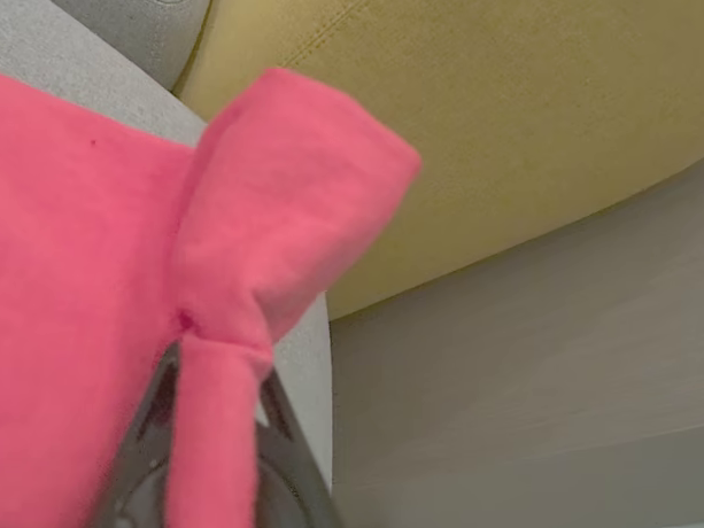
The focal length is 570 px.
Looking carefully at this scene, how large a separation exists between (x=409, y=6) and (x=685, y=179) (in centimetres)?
27.4

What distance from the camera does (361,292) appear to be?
0.604 m

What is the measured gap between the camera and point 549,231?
557 millimetres

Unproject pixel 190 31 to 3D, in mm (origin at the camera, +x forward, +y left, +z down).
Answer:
(481, 137, -199)

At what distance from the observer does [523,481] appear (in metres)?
0.516

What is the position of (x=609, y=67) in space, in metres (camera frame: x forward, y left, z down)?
(0.419, -0.159, -0.124)

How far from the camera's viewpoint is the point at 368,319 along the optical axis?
0.639m

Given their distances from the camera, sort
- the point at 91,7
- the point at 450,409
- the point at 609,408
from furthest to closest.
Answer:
1. the point at 450,409
2. the point at 609,408
3. the point at 91,7

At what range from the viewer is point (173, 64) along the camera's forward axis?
0.475 m

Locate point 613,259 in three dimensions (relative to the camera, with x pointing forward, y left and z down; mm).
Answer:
(519, -204, -1)

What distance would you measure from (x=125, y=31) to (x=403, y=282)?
0.344 m

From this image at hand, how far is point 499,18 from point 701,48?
0.134 meters

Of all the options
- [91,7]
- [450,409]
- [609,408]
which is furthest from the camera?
[450,409]

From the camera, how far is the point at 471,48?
1.317ft

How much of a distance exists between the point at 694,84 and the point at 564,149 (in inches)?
3.28

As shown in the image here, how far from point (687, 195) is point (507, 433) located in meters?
0.229

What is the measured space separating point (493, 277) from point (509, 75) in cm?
20.8

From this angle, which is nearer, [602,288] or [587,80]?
[587,80]

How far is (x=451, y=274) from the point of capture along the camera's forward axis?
600 mm

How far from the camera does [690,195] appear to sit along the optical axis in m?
0.510

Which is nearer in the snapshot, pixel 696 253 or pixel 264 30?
pixel 264 30

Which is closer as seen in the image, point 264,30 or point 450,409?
point 264,30

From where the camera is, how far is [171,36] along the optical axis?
464mm
